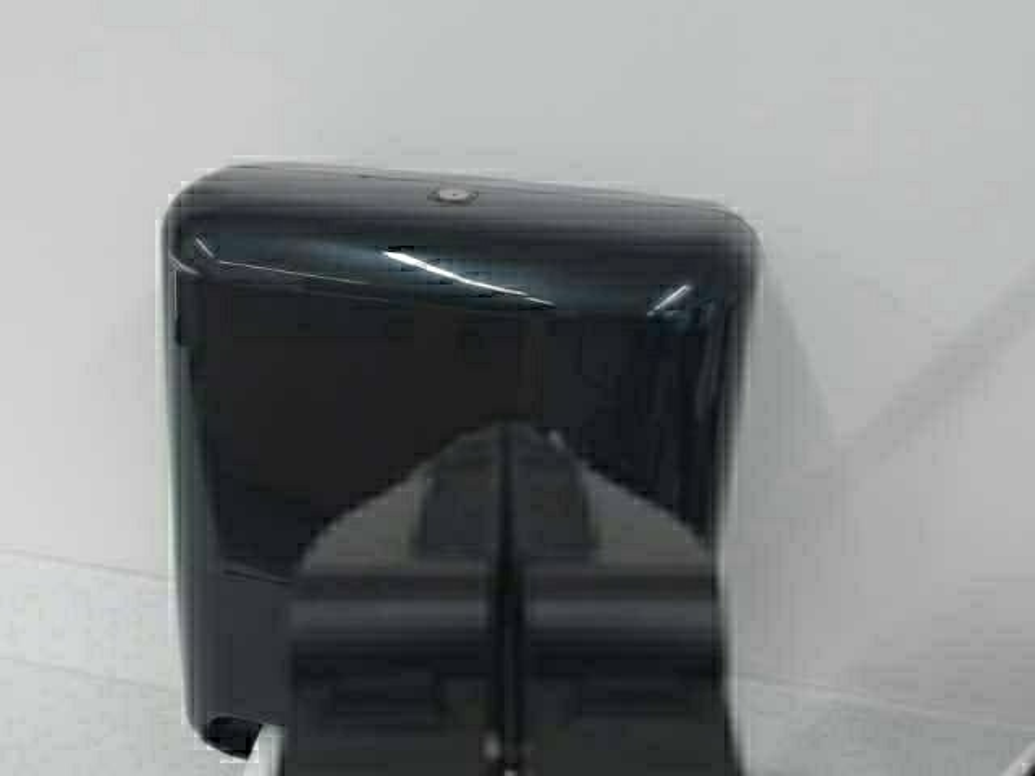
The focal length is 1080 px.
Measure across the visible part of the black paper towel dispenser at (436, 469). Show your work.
True span: about 28.7 cm
Edges: (173, 469), (723, 469)
Span in the image = 723 - 173 = 550 px
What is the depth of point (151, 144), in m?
0.668
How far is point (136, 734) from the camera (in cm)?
76.4
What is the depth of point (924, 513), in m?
0.658
